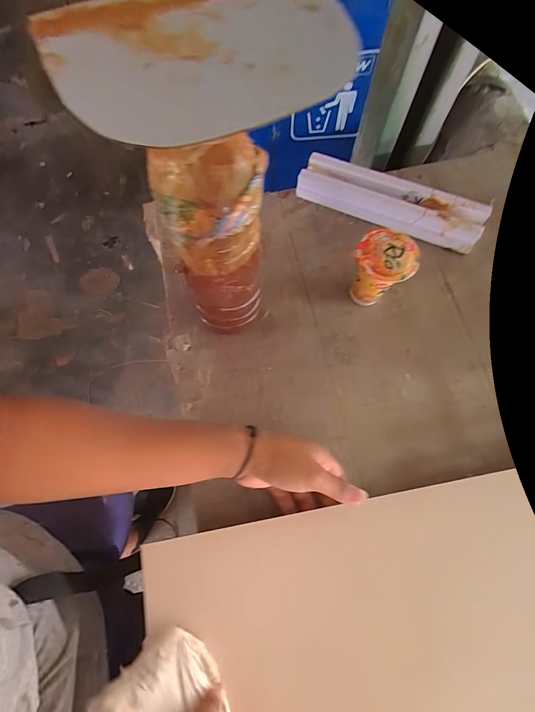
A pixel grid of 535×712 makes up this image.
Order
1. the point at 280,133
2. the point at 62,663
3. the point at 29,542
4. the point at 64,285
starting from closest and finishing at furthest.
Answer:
the point at 62,663
the point at 29,542
the point at 280,133
the point at 64,285

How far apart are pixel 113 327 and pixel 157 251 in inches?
36.83

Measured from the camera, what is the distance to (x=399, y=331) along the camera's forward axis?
1.558 feet

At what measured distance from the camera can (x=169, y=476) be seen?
1.009 feet

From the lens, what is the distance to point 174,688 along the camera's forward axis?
0.27 meters

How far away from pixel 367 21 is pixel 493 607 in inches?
44.10

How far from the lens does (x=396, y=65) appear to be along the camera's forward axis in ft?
1.52

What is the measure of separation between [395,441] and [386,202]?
13.80 inches

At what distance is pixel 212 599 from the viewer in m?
0.35

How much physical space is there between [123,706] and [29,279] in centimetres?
161.7

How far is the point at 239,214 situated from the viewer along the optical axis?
0.24 metres

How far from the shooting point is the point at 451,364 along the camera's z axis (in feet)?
1.50

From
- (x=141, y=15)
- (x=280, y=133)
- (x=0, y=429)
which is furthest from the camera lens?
(x=280, y=133)

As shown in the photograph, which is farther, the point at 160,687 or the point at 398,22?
the point at 398,22

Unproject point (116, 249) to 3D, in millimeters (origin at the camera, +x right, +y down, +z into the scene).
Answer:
(-660, -467, 1489)

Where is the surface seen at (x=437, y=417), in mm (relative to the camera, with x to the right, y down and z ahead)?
(218, 78, 435)

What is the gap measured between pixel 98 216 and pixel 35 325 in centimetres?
56.7

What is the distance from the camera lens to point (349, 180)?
51.8 centimetres

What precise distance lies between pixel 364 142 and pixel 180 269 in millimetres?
410

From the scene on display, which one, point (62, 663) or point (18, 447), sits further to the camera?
point (62, 663)

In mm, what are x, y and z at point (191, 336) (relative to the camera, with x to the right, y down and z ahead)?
(-104, -27, 466)

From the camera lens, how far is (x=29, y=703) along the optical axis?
0.763 ft

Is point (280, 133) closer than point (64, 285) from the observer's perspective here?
Yes
